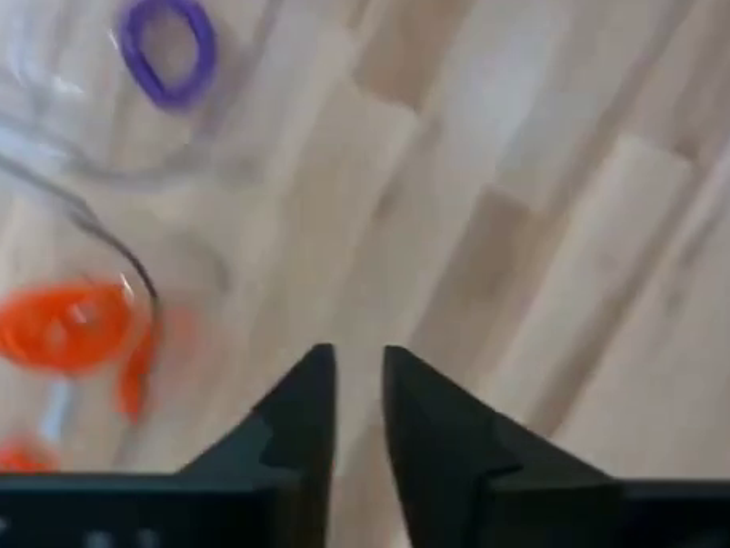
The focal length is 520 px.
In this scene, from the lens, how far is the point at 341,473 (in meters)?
0.261

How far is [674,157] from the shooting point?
0.235 meters

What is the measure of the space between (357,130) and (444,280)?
0.081 metres

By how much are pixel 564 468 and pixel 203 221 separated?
22.1 cm

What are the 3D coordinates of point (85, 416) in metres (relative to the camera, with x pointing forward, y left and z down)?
(0.267, 0.152, 0.078)

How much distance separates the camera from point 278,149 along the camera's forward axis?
0.245 metres

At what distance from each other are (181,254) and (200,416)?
8.5 cm

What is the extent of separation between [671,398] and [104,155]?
11.59 inches

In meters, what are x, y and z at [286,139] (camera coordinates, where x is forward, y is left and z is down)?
(0.244, 0.038, -0.064)

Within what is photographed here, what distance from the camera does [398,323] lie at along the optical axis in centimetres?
25.1

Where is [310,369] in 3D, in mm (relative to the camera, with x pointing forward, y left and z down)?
(91, 10, 17)

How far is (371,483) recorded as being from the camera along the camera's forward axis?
10.26 inches

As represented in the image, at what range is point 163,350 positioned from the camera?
0.256m

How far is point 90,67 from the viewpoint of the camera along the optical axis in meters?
0.246

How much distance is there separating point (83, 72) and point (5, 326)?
13.8 centimetres

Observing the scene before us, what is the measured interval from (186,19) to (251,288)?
0.132 metres

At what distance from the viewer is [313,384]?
0.083 m

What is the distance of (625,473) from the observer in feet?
0.825
